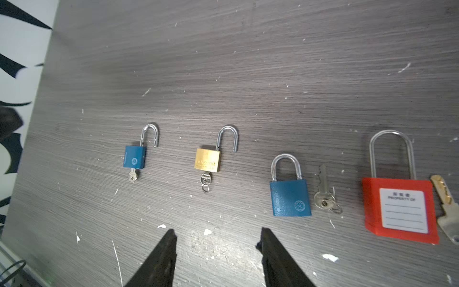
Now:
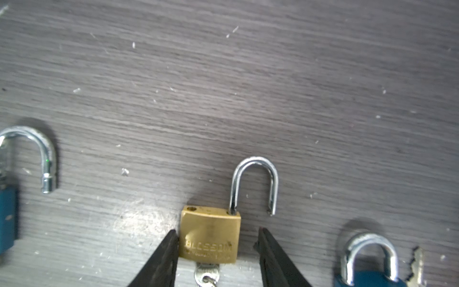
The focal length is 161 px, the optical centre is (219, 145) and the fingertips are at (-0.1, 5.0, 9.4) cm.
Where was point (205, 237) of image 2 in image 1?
[203, 159]
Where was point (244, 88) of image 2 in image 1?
[223, 98]
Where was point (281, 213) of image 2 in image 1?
[242, 150]
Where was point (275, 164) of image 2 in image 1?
[237, 127]
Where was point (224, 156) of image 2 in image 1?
[216, 126]
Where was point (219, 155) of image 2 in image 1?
[214, 126]
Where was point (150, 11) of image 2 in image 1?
[190, 78]
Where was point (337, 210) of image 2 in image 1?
[270, 146]
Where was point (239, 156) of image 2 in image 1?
[222, 126]
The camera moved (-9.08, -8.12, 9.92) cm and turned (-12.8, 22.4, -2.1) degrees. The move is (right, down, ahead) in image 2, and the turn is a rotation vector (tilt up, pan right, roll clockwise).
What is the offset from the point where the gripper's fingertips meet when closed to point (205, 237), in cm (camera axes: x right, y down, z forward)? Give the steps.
Match in image 1: (203, 159)
Lens distortion: small
Corrected for the turn = (203, 159) rotated by (12.8, -22.4, 2.1) degrees = (133, 120)
Shift in y = 120 - 237 = -117 px
Pixels from centre = 120 - 145 = -25 px
Depth = (focal length * move down - pixels from centre * move ahead) / shift = (161 * (-8.12) - (-25) * 9.92) / (-117) = (-1307.32 - (-248)) / (-117) = -1059.32 / (-117) = 9.1 cm
Right of the camera: about -0.8 cm
Down from the camera: about 4.9 cm
From the fingertips = (right, down, depth) - fingertips = (-0.8, 4.9, 9.1) - (-0.1, 5.0, 9.4) = (-0.7, -0.1, -0.3) cm
Between the fingers? yes
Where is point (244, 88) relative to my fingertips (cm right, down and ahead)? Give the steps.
Match in image 1: (223, 98)
Lens distortion: small
Corrected for the turn = (223, 98) rotated by (12.8, -22.4, 2.1) degrees = (157, 49)
Shift in x = 157 - 244 = -87 px
Pixels from centre = 157 - 219 = -62 px
Depth = (focal length * move right - pixels from centre * move ahead) / shift = (161 * (-9.08) - (-62) * 9.92) / (-87) = (-1461.88 - (-615.04)) / (-87) = -846.84 / (-87) = 9.7 cm
Right of the camera: about 1.5 cm
Down from the camera: about -3.2 cm
From the fingertips = (right, down, depth) - fingertips = (1.5, -3.2, 9.7) - (-0.1, 5.0, 9.4) = (1.6, -8.2, 0.3) cm
Between the fingers? no
